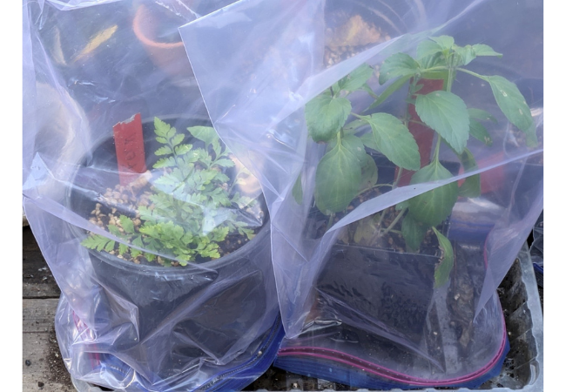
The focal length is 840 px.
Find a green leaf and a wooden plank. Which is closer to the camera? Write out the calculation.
Green leaf: at (337, 179), depth ~ 62.1 cm
Wooden plank: at (36, 270), depth ~ 87.5 cm
Depths: 62.1 < 87.5
Closer to the camera: green leaf
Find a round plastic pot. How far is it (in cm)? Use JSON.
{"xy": [182, 288], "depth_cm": 66.1}
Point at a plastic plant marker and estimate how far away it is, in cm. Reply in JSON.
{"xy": [421, 130], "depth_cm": 64.6}
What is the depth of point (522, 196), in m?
0.671
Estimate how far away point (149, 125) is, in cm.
68.4
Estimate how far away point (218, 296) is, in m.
0.682
